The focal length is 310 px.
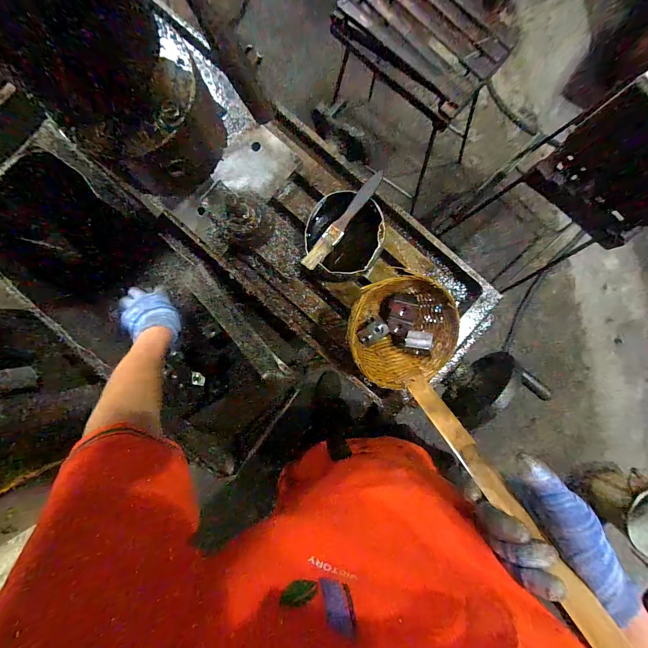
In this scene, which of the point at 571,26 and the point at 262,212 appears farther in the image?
the point at 571,26

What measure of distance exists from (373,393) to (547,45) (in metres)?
1.67

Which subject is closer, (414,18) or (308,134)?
(308,134)

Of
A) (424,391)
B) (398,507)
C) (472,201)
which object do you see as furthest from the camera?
(472,201)

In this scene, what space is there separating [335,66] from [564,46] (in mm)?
1021

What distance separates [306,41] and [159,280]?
33.67 inches

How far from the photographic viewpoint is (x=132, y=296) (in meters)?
0.52

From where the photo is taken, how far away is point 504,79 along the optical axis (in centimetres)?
133.7

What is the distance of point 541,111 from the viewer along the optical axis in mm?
1292

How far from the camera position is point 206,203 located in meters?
0.42

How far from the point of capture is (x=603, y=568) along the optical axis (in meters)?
0.23

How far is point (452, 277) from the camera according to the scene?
460 mm

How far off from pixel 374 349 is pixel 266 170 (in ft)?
0.96

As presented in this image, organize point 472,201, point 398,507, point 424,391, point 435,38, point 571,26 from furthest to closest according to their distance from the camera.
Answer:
point 571,26 > point 472,201 > point 435,38 > point 424,391 > point 398,507

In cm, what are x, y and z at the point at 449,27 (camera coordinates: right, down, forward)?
(29.5, -69.8, 71.9)

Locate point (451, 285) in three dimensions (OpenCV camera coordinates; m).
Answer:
(0.193, -0.058, 0.463)

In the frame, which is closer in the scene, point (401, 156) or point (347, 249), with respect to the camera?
point (347, 249)

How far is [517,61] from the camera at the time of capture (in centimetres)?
131.0

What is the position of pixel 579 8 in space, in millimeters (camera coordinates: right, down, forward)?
(988, -1221, 1182)

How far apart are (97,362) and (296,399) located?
28.8 centimetres

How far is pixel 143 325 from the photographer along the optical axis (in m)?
0.48

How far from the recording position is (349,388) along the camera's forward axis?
447 millimetres

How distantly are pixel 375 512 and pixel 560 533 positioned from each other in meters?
0.15
